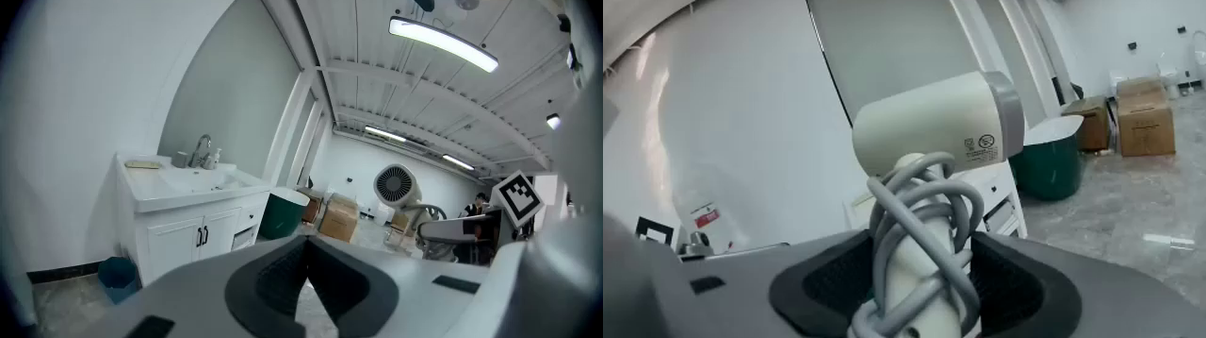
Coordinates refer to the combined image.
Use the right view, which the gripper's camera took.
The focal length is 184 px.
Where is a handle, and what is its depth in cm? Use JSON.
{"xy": [916, 266], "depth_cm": 7.0}
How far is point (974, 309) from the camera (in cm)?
6.6
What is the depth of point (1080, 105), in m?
2.01
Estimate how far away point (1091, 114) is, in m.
1.65
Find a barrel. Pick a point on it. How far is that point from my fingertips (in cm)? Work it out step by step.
Where the fingertips would meet: at (914, 231), depth ≈ 10.7 cm
Barrel: at (938, 131), depth ≈ 10.9 cm
Ahead = object depth - fingertip depth = 10.9 - 10.7 = 0.2 cm
Right of the fingertips ≈ 1.4 cm
Down from the fingertips ≈ -6.1 cm
Total distance = √(ahead² + right² + down²) = √(0.2² + 1.4² + (-6.1)²) = 6.3 cm
